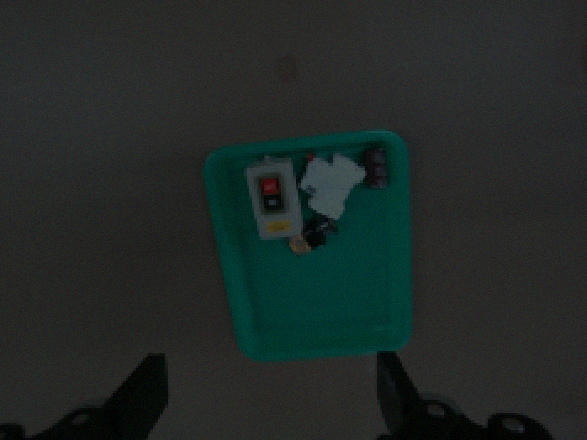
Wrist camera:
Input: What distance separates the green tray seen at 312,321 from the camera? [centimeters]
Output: ~55.8 centimetres
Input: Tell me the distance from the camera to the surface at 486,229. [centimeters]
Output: ~49.9 centimetres
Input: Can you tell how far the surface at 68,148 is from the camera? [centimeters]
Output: ~48.5 centimetres
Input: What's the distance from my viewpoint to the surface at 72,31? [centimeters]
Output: ~43.7 centimetres
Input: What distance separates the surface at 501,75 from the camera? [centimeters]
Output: ~43.4 centimetres
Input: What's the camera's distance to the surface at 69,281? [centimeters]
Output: ~55.5 centimetres
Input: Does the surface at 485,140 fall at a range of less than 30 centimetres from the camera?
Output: No
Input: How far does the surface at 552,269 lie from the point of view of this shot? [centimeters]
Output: ~51.5 centimetres
